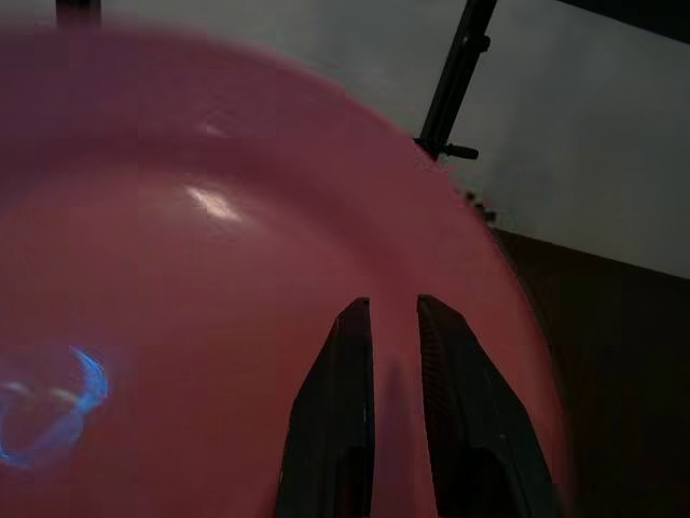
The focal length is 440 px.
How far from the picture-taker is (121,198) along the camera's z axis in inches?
5.98

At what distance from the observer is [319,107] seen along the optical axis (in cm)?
14.6

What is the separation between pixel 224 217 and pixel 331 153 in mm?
45

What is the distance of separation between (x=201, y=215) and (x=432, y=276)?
0.276ft

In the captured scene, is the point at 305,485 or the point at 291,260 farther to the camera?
the point at 291,260

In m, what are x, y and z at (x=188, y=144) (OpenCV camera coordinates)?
(-0.054, -0.038, 0.151)

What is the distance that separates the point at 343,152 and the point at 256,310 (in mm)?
58

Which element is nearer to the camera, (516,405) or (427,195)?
(516,405)

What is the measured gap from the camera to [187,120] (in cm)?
15.1

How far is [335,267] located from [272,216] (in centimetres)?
3.0

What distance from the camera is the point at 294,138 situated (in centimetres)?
14.4

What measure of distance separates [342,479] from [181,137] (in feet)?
0.416

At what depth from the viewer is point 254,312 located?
5.12 inches

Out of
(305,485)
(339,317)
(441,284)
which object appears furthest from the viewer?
(441,284)

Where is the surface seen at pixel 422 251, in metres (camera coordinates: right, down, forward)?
(0.025, -0.001, 0.139)

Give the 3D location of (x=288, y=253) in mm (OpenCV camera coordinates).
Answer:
(-19, -1, 151)

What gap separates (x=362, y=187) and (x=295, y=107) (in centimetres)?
3.5

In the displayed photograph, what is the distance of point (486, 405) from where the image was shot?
0.072 metres

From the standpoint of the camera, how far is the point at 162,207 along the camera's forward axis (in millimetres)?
155

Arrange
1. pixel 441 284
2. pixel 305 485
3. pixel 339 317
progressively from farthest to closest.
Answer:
pixel 441 284, pixel 339 317, pixel 305 485

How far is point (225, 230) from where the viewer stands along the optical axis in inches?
6.00

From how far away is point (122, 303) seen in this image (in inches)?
5.25

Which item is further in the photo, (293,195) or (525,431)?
(293,195)
